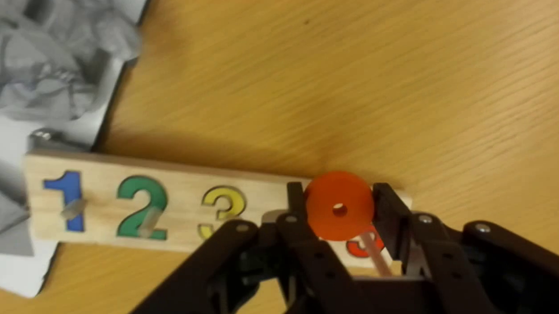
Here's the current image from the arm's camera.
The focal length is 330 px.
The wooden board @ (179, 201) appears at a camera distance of 7.3 inches.
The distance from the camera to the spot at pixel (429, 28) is 6.8 inches.
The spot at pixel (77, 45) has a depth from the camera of 6.2 inches.
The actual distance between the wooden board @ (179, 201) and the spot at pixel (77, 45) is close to 3.7 inches.
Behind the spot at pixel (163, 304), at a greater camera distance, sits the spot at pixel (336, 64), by 3.8 inches.
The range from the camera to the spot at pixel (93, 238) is 7.6 inches.
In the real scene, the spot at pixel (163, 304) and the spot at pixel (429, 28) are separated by 6.9 inches, point to point.
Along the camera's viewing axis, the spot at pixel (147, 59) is 7.1 inches out.
